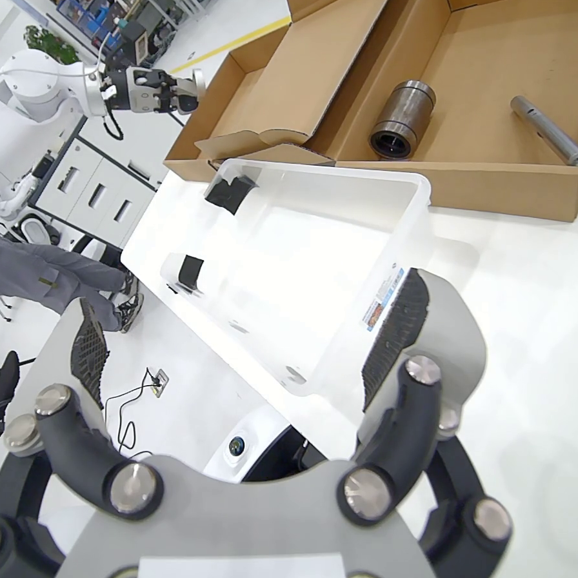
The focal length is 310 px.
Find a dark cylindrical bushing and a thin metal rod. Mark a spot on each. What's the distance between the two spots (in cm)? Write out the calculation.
Dark cylindrical bushing: pixel (402, 120), depth ≈ 33.8 cm
Thin metal rod: pixel (551, 129), depth ≈ 23.6 cm
Gap in the image plane ≈ 9.8 cm
Depth gap = 33.8 - 23.6 = 10.2 cm
Straight-line distance = √(gap in the image plane² + depth gap²) = √(9.8² + 10.2²) = 14.1 cm
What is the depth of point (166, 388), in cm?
172.3
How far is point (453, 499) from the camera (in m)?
0.07
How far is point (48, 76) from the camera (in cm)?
42.4
